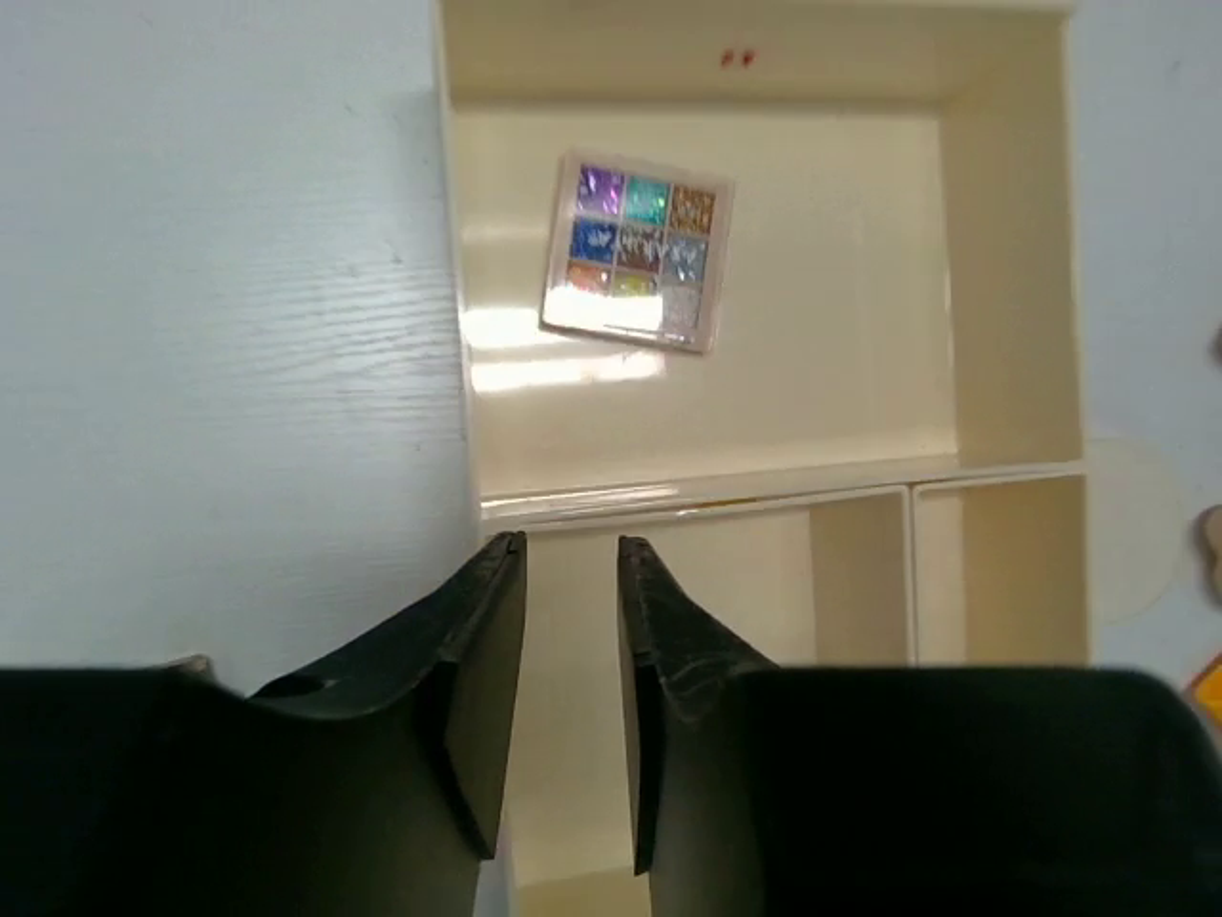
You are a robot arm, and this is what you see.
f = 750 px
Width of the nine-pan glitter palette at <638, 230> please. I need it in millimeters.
About 72 millimeters across.
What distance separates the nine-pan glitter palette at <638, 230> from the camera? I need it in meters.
It's roughly 0.30 meters from the lens.
